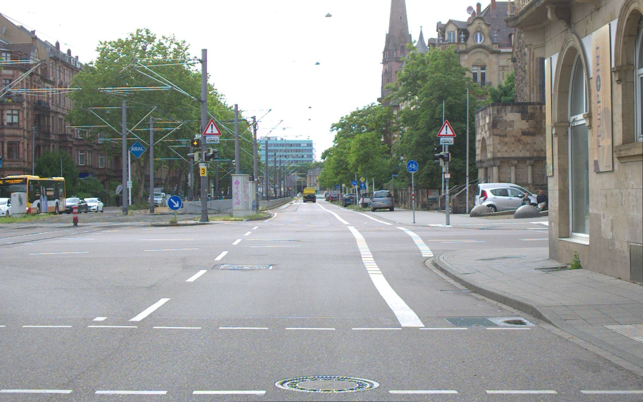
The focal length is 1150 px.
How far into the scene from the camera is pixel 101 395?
820cm

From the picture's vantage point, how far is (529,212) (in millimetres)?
55038

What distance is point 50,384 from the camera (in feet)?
28.2

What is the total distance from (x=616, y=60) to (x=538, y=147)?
181 feet

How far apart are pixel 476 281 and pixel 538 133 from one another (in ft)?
178

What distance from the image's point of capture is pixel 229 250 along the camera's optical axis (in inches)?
1096

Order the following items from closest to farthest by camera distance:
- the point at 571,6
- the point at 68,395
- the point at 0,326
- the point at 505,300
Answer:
the point at 68,395 → the point at 0,326 → the point at 505,300 → the point at 571,6

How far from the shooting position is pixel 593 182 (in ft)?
69.0

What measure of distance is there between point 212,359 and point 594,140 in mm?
12664

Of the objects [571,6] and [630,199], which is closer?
[630,199]

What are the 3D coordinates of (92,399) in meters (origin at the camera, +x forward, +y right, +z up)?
(8.08, -1.60, -1.42)

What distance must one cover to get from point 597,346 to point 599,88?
8284 mm

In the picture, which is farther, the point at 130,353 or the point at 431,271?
the point at 431,271

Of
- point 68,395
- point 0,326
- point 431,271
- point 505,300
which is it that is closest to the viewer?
point 68,395

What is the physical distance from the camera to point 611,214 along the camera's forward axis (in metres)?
18.0

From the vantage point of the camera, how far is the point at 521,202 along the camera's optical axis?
64.0m

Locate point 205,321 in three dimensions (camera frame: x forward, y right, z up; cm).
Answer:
(1302, -129, -141)

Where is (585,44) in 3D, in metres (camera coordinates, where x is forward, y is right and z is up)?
(19.53, 4.53, 2.58)

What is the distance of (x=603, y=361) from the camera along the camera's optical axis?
9.87 m

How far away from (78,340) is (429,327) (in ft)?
12.4

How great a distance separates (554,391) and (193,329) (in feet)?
16.2

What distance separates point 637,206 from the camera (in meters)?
16.5
